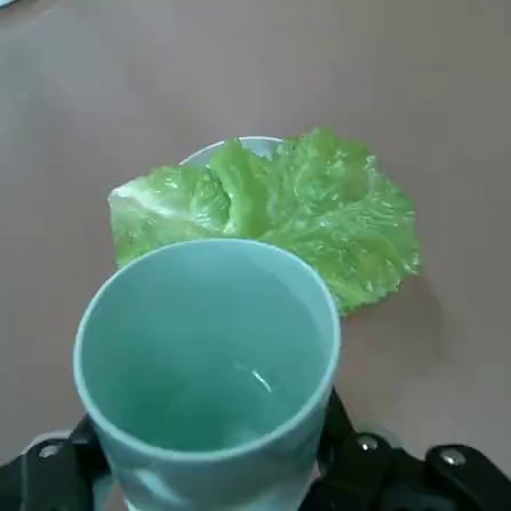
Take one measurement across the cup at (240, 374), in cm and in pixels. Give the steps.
Actual size ≈ 6.1 cm
Opposite edges: (74, 374), (334, 374)
Apparent size = 334 - 74 = 260 px
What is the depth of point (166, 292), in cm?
13.6
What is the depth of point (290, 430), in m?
0.093
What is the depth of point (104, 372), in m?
0.123
